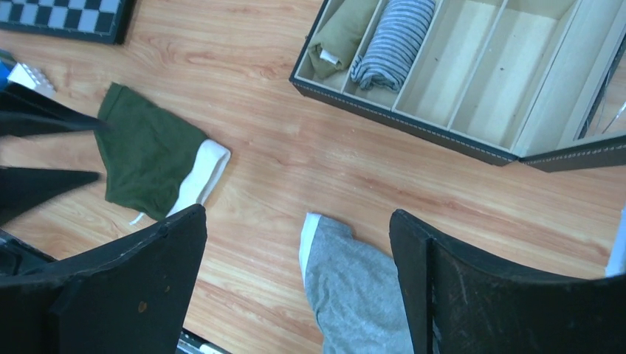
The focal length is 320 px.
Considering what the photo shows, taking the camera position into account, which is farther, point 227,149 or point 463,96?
point 227,149

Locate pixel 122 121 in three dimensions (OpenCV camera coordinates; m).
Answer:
(-0.281, -0.081, 0.473)

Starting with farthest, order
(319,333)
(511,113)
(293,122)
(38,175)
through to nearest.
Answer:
(293,122) > (319,333) > (511,113) > (38,175)

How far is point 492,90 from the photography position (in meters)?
0.34

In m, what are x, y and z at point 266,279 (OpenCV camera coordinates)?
(-0.054, 0.130, 0.394)

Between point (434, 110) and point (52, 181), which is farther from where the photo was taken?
point (434, 110)

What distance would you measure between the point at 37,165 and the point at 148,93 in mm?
248

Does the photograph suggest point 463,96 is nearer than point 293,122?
Yes

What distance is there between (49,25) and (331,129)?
1.735 ft

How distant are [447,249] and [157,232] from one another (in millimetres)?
95

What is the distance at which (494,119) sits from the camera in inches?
13.23

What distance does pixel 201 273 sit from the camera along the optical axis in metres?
0.42

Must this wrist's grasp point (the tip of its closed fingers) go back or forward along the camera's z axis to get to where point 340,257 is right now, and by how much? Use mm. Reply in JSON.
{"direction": "forward", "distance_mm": 199}

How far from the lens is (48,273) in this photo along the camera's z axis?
0.248 ft

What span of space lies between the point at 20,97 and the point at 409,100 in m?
0.36

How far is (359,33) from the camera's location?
351mm

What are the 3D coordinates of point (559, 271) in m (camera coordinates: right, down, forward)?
(0.246, 0.095, 0.310)

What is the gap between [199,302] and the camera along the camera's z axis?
41.7 centimetres

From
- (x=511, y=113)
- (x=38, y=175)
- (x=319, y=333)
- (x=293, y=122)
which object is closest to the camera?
(x=38, y=175)

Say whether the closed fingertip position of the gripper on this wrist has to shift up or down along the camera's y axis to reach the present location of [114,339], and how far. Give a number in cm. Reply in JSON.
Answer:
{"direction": "down", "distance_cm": 2.3}

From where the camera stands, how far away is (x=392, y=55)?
31.8 centimetres

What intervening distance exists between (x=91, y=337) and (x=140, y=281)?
2.1 centimetres

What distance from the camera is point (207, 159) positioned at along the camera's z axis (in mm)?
416

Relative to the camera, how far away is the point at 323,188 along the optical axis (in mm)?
387

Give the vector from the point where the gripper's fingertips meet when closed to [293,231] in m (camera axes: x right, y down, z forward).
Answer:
(-0.014, 0.051, 0.242)

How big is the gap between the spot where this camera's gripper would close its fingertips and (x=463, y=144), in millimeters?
231

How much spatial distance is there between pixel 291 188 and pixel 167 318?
11.58 inches
